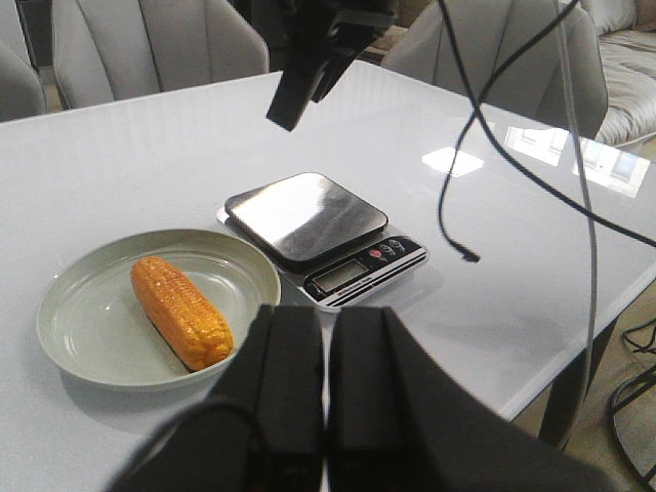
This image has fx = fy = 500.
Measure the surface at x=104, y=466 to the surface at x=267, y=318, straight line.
about 11.9 in
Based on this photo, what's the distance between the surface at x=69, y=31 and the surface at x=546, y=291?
about 40.2 in
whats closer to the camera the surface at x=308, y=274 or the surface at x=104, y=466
the surface at x=104, y=466
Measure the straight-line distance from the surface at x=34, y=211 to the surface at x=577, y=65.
about 39.5 in
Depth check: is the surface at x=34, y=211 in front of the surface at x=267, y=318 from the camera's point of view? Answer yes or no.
no
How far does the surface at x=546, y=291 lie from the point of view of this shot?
about 20.3 in
